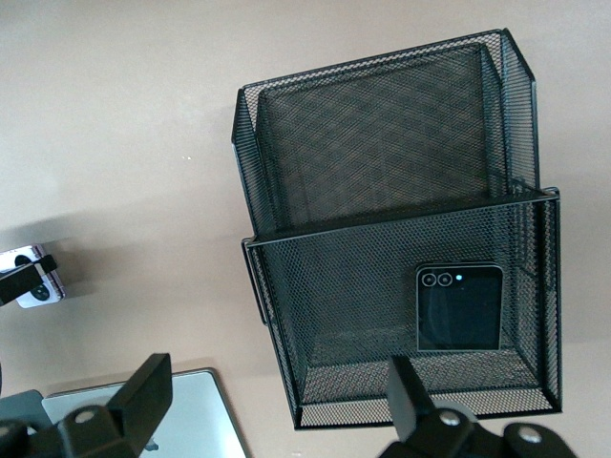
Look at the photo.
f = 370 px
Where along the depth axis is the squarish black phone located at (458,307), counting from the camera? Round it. 32cm
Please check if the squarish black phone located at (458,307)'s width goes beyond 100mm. No
